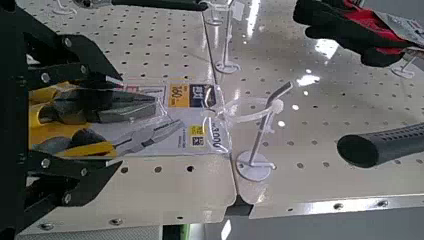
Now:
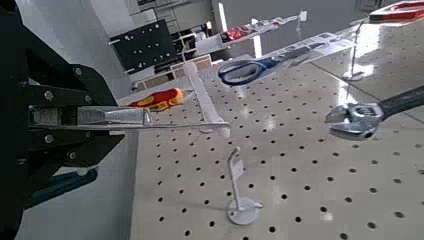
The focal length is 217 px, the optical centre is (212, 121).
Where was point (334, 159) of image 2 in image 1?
[122, 54]
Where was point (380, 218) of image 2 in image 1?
hidden
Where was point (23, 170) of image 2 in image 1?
on the gripper
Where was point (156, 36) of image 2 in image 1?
out of view
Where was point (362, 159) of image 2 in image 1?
[140, 60]
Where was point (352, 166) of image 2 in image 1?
[127, 61]
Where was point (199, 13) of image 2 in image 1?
out of view
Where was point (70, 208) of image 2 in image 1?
out of view
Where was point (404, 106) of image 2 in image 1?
[137, 1]
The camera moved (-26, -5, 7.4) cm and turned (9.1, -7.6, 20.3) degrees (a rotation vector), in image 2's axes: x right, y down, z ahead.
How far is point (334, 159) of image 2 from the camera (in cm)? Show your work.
Match in image 1: (122, 54)
Lens distortion: small
With the camera's turn undone = (122, 54) rotated by (-9.1, 7.6, -20.3) degrees = (145, 120)
Disparity in x = 145 − 334 = -189 px
Pixels from centre = 145 − 212 = -67 px
Depth = (focal length × move right − pixels from centre × move ahead) ÷ disparity = (217 × (-26) − (-67) × 7.4) ÷ (-189) = (-5642 − (-495.8)) ÷ (-189) = -5146.2 ÷ (-189) = 27.2 cm
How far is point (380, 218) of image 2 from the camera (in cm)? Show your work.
Match in image 1: hidden, so can't triangulate
Estimated depth ≈ 20.5 cm
